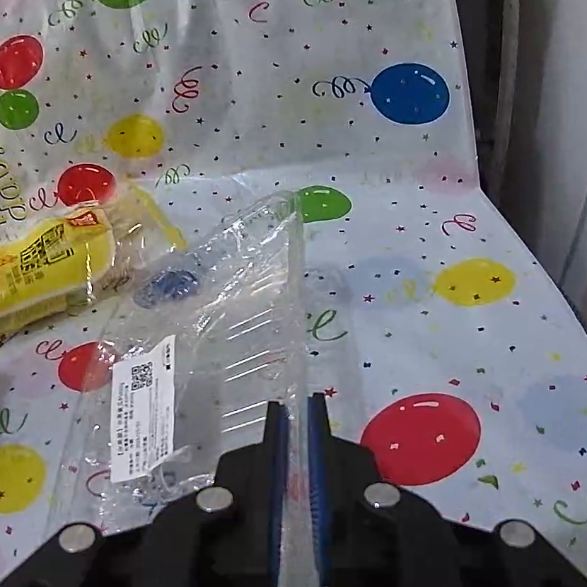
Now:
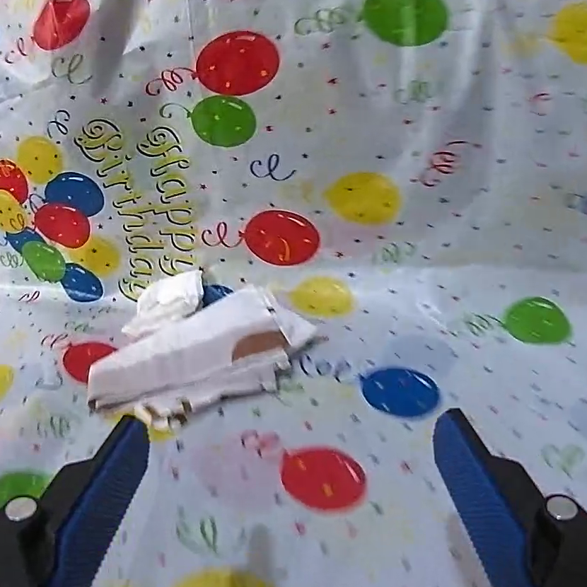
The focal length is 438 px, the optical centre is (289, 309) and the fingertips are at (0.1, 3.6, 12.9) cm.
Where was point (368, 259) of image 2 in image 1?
[155, 186]
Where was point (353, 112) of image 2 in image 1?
[106, 72]
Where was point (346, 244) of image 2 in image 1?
[136, 177]
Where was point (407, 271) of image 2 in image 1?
[184, 187]
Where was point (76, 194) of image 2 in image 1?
out of view
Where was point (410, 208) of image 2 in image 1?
[174, 134]
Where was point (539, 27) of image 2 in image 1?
out of view
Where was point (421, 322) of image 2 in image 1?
[197, 229]
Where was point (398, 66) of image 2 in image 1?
[130, 24]
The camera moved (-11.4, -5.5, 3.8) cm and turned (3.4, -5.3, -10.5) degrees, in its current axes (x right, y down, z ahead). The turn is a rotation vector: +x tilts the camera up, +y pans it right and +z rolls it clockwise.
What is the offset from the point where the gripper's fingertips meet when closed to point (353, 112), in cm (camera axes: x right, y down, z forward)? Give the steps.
In image 1: (106, 72)
Lens distortion: too large to triangulate
Depth by eye ≈ 24.3 cm
Right of the camera ≈ 3.9 cm
Down from the camera ≈ -11.9 cm
Offset = (right, down, depth) - fingertips = (3.9, -11.9, 24.3) - (0.1, 3.6, 12.9) = (3.8, -15.5, 11.4) cm
Between the fingers? no
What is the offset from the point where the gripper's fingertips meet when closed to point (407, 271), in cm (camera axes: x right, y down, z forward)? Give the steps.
In image 1: (184, 187)
Lens distortion: small
With the camera's turn undone = (184, 187) rotated by (-3.4, 5.3, 10.5) degrees = (248, 203)
Shift in x = 248 - 407 = -159 px
Pixels from centre = 248 - 289 = -41 px
Depth = (focal length × move right - pixels from centre × move ahead) / shift = (438 × (-11.4) - (-41) × 3.8) / (-159) = (-4993.2 - (-155.8)) / (-159) = -4837.4 / (-159) = 30.4 cm
Right of the camera ≈ 8.4 cm
Down from the camera ≈ -2.7 cm
Offset = (right, down, depth) - fingertips = (8.4, -2.7, 30.4) - (0.1, 3.6, 12.9) = (8.3, -6.3, 17.5) cm
Between the fingers? no
